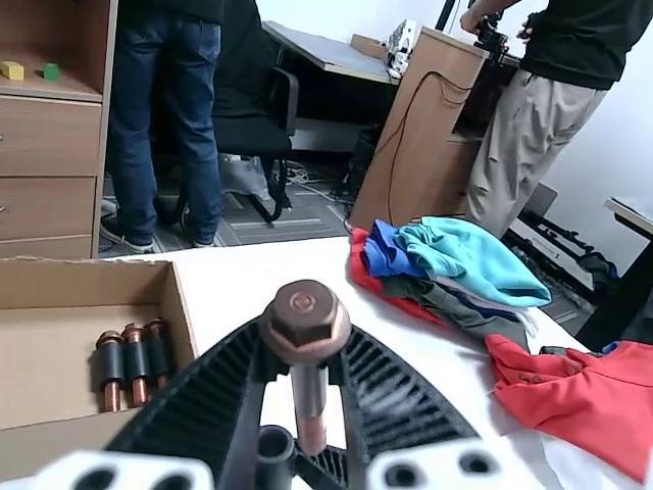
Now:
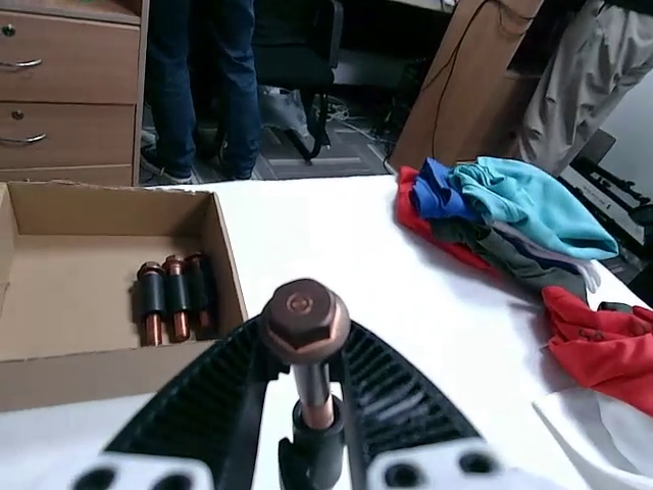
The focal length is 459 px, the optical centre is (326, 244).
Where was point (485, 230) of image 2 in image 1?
[429, 284]
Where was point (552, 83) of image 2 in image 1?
[493, 145]
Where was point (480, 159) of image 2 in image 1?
[423, 219]
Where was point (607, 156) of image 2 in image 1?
[551, 209]
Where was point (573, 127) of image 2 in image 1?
[516, 183]
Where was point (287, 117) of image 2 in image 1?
[248, 182]
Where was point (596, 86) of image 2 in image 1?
[532, 146]
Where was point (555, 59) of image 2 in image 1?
[493, 124]
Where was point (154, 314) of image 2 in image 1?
[113, 382]
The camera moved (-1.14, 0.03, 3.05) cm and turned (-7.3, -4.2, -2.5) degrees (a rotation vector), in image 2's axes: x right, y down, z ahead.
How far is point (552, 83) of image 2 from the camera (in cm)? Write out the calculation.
Same point in image 1: (493, 145)
Lens distortion: small
Corrected for the turn = (493, 145) rotated by (7.3, 4.2, 2.5) degrees = (545, 86)
Disparity in x = 545 − 552 = -7 px, too small to triangulate
Depth ≈ 164.5 cm
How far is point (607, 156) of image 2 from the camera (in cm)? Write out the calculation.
Same point in image 1: (551, 209)
Lens distortion: small
Corrected for the turn = (551, 209) rotated by (7.3, 4.2, 2.5) degrees = (601, 158)
Disparity in x = 601 − 607 = -6 px, too small to triangulate
Depth ≈ 247.8 cm
